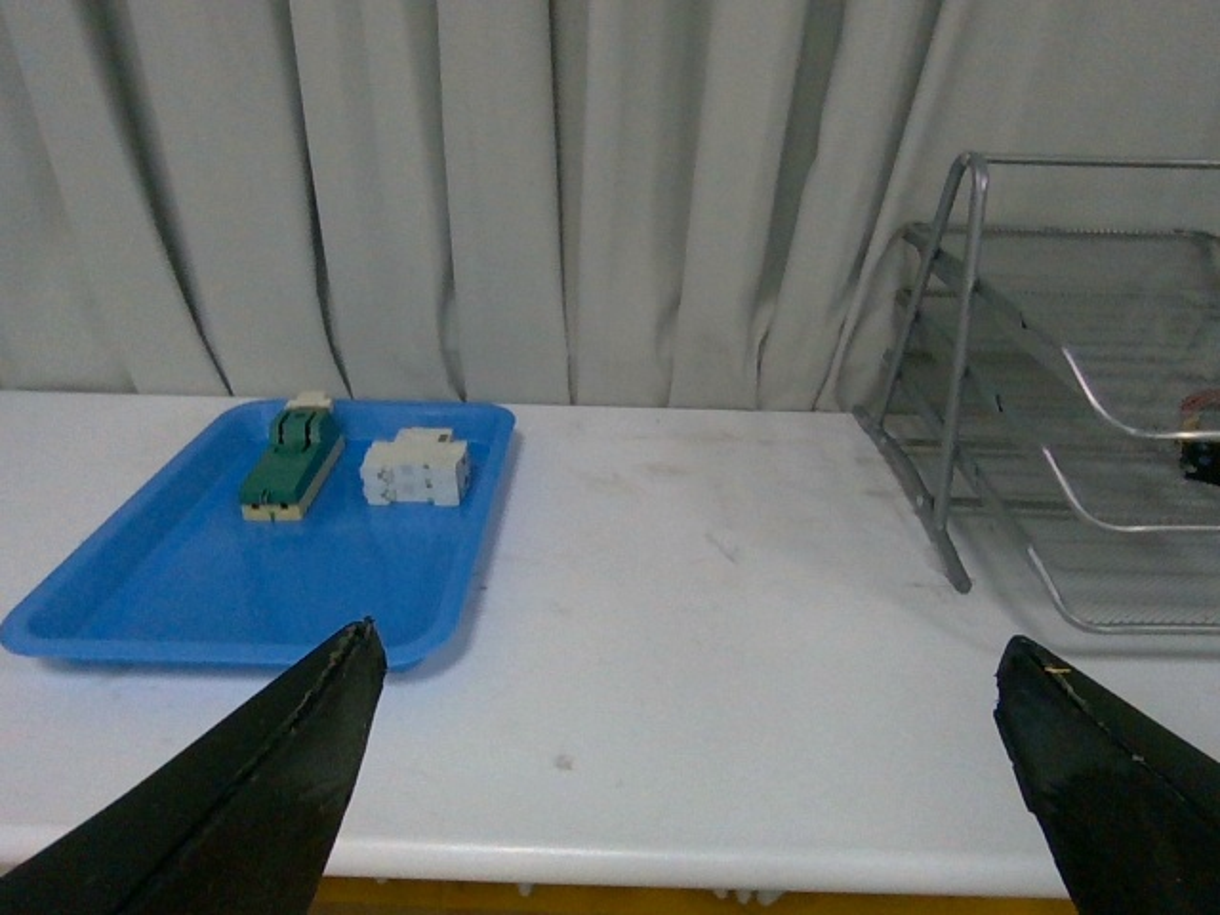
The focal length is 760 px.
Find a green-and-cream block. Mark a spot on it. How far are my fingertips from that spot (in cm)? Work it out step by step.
Where the fingertips would meet: pixel (676, 629), depth ~ 10.2 cm
Green-and-cream block: pixel (292, 460), depth ~ 60.8 cm
Forward = object depth - fingertip depth = 60.8 - 10.2 = 50.6 cm
Right of the fingertips ~ -26.3 cm
Down from the fingertips ~ -2.8 cm
Straight-line distance = sqrt(forward**2 + right**2 + down**2) = sqrt(50.6**2 + (-26.3)**2 + (-2.8)**2) = 57.1 cm
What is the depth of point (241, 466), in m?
0.653
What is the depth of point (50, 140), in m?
0.614
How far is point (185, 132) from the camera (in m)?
0.617
